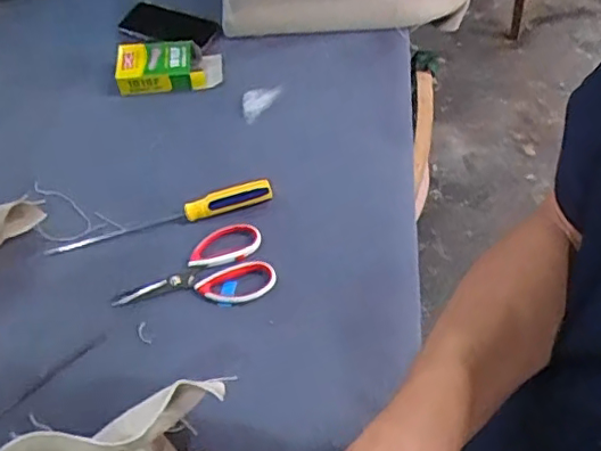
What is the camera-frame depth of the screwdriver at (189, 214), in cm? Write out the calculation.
Edge pixels: (45, 252), (272, 186)
True size parallel to the image plane ≈ 29.8 cm
Apparent size = sqrt((272 - 45)^2 + (252 - 186)^2) = 236 px
Focal length ≈ 640 px
Distance from the camera = focal length * true size / apparent size = 640 * 29.8 / 236 = 80.8 cm
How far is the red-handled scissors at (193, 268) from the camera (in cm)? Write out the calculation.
Edge pixels: (112, 304), (260, 246)
True size parallel to the image plane ≈ 19.4 cm
Apparent size = sqrt((260 - 112)^2 + (304 - 246)^2) = 159 px
Distance from the camera = focal length * true size / apparent size = 640 * 19.4 / 159 = 78.1 cm
